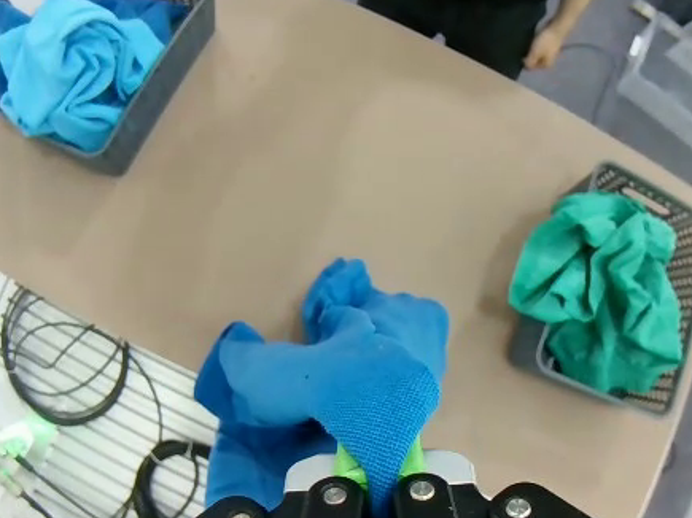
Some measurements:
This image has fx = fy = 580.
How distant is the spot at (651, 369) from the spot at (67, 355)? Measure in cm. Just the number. 87.7
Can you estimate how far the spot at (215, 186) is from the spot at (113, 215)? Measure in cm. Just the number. 15.0
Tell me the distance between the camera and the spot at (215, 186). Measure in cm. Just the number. 78.5
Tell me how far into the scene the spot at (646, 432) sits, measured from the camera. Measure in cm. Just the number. 78.5
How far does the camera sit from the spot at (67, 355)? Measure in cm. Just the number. 86.0
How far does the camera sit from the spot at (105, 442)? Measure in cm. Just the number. 84.3
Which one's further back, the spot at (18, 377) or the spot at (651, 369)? spot at (18, 377)
